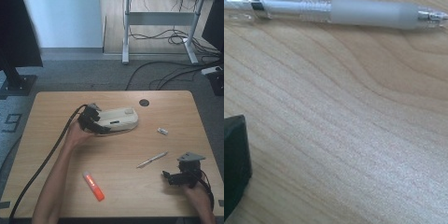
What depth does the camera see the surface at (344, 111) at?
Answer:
0.108 m
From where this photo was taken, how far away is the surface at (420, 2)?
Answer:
0.132 m
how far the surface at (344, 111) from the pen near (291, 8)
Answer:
0.055 m
